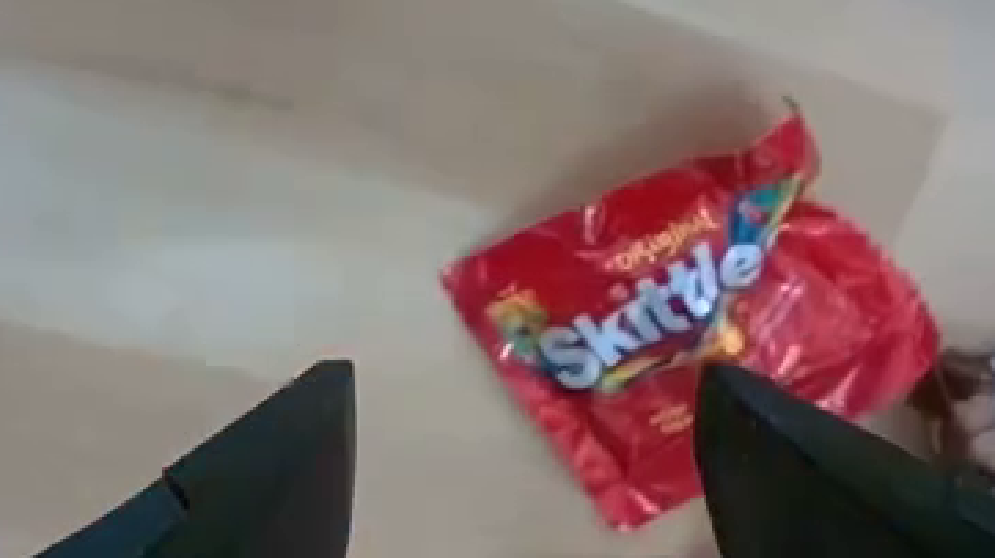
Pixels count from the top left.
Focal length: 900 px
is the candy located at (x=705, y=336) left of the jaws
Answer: no
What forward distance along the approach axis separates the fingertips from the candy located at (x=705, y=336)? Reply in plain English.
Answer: The gripper's remaining advance to be level with the candy located at (x=705, y=336) is 6.1 centimeters.
